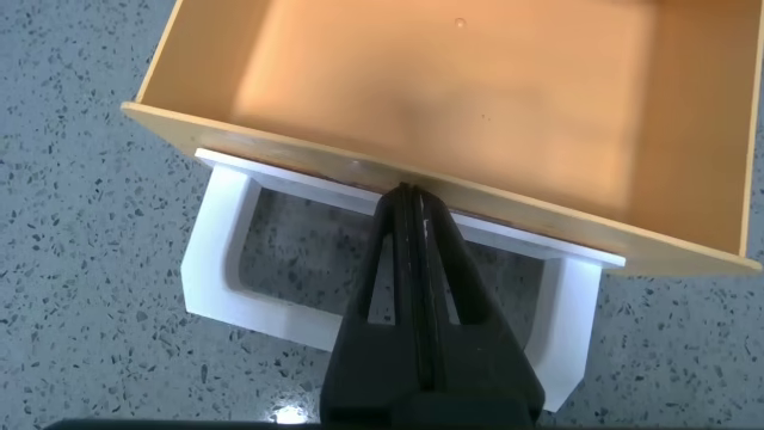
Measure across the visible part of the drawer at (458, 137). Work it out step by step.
Actual size ≈ 20.2 cm
Edges: (161, 137), (753, 137)
Size in the image = 753 − 161 = 592 px
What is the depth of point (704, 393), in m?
0.17
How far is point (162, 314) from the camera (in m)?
0.17
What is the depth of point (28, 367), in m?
0.17
